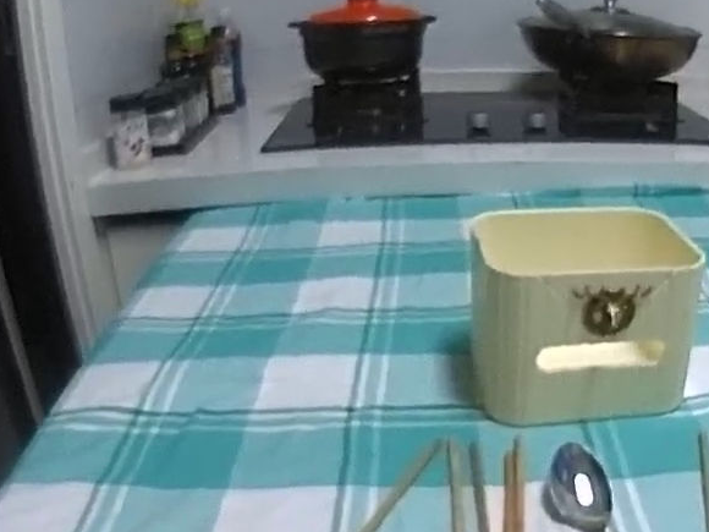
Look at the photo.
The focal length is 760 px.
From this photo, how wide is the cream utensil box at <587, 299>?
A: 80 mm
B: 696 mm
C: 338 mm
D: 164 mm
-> D
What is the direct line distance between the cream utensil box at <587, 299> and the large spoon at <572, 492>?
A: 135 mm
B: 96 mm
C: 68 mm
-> A
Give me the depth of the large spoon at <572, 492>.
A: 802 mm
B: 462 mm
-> B
